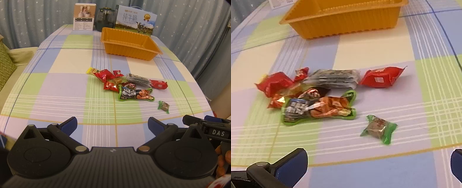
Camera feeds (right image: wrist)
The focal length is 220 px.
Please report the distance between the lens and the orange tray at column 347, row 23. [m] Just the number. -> 0.44
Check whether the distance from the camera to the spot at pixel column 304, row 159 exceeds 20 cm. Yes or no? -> no
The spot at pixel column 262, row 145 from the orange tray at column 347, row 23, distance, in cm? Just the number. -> 29
